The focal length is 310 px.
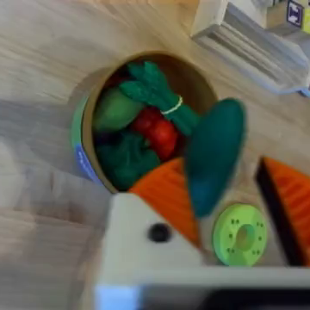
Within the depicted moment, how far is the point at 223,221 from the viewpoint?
41.9 cm

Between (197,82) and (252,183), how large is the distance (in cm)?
22.6

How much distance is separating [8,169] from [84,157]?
3.51 inches

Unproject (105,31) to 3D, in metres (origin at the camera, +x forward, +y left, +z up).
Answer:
(0.352, 0.056, 0.139)

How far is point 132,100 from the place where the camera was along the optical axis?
274 mm

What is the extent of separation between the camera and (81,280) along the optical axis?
0.34 m

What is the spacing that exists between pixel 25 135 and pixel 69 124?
0.05 metres

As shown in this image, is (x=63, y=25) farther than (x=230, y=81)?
No

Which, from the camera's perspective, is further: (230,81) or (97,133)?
(230,81)

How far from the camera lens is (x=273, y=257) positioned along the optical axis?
0.49m

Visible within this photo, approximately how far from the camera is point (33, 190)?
1.023 ft

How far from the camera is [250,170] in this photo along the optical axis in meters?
0.47

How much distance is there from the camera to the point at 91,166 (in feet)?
0.81

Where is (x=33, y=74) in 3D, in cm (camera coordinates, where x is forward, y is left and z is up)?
(31.2, 12.3, 8.1)

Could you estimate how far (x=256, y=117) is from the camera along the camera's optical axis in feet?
1.55

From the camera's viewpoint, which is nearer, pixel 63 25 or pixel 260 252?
pixel 63 25

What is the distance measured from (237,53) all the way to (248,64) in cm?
2.5
